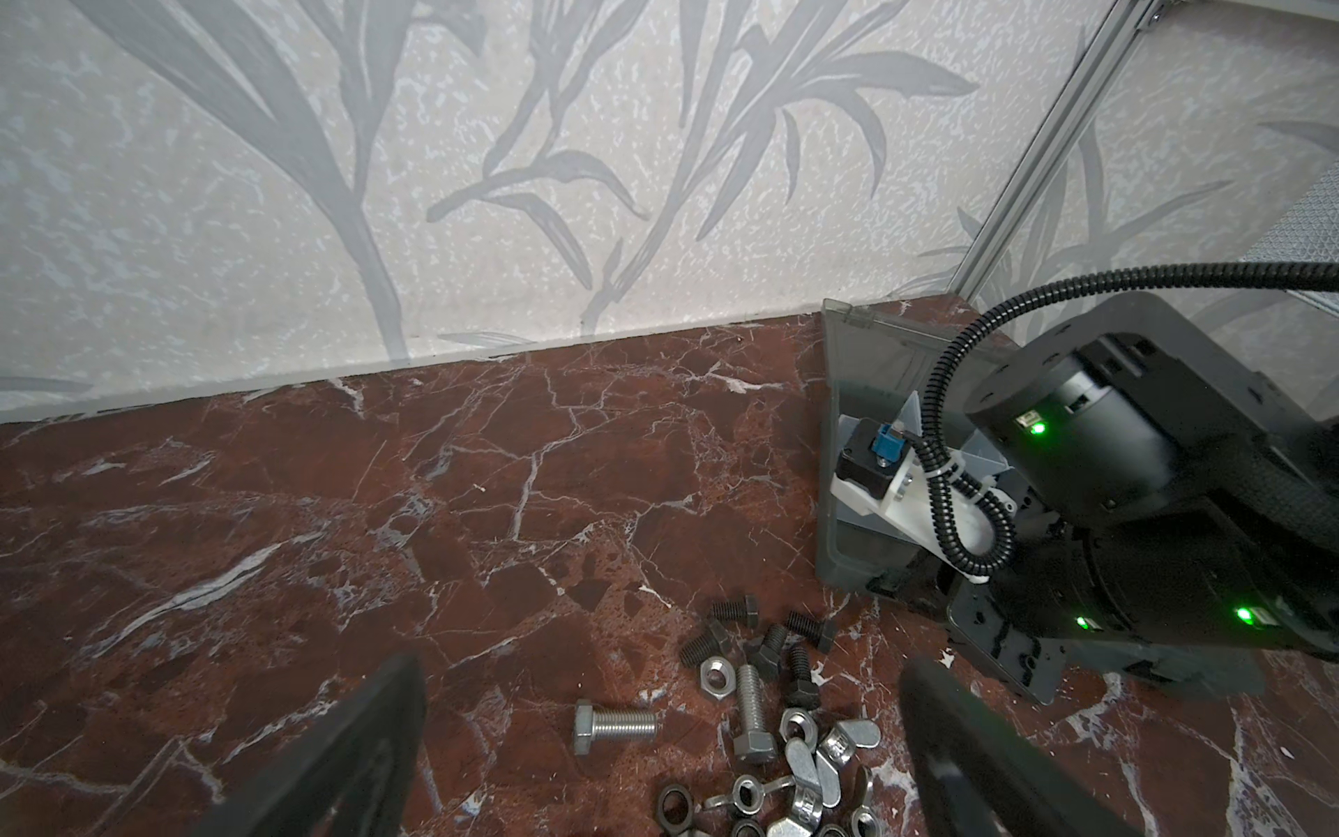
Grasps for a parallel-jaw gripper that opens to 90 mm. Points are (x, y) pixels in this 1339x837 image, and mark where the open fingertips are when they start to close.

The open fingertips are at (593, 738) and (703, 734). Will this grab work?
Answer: No

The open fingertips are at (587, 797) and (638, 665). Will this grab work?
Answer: No

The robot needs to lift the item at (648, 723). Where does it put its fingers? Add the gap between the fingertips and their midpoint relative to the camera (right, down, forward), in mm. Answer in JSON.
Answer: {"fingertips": [[557, 753], [667, 701]], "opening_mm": 71, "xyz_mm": [-32, 179, 290]}

